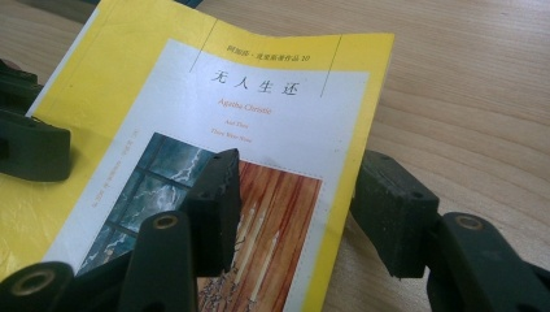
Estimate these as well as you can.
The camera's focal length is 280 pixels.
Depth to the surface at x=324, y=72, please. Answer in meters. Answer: around 0.125 meters
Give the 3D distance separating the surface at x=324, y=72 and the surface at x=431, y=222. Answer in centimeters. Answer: around 7.9 centimeters
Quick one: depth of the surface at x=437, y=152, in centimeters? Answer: around 12.5 centimeters
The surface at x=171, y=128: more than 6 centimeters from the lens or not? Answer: yes
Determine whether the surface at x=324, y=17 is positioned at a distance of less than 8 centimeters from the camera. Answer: no
